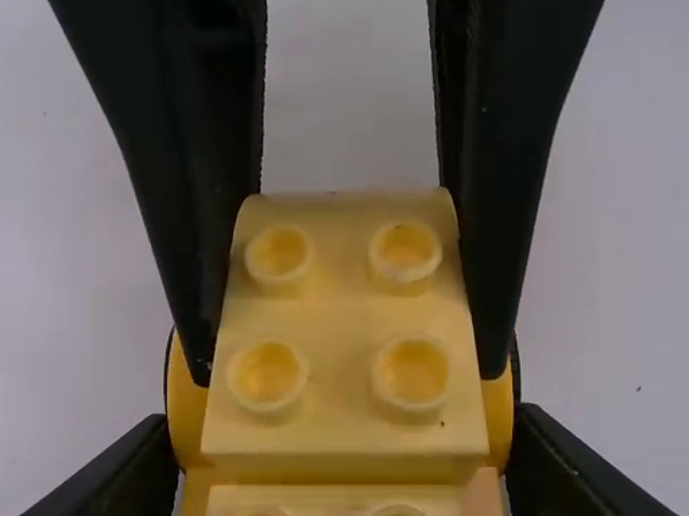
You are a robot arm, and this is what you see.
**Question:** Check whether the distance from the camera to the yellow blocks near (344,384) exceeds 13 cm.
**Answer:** no

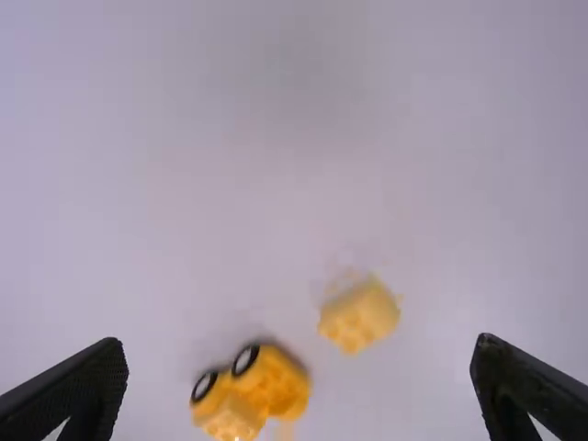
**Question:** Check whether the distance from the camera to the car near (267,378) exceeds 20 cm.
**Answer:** yes

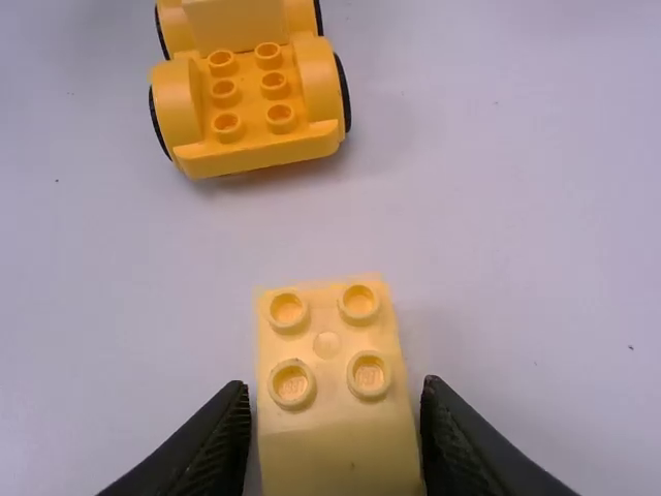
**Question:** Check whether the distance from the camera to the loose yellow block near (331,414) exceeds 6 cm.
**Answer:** yes

